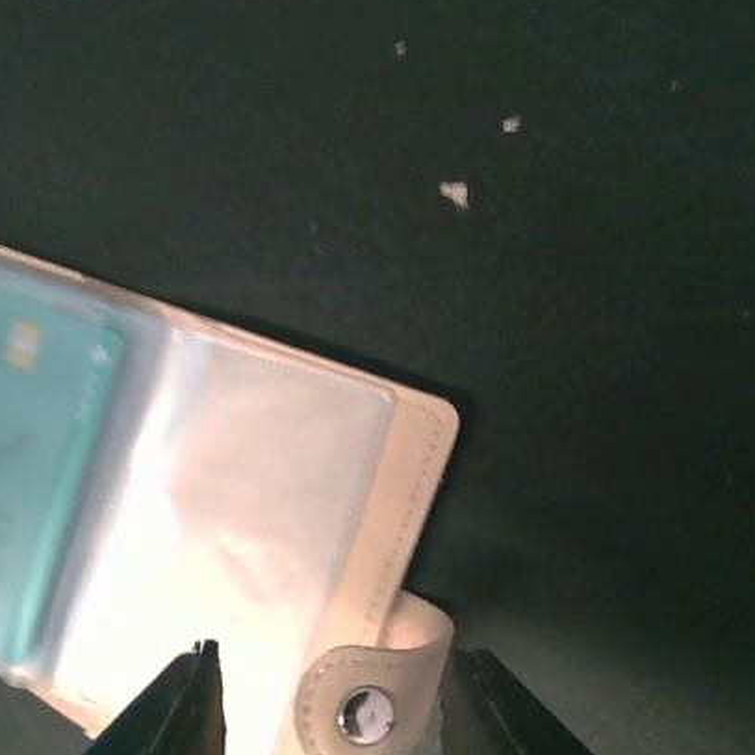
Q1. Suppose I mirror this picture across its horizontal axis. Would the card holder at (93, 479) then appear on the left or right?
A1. left

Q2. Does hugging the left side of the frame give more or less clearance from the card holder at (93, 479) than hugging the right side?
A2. less

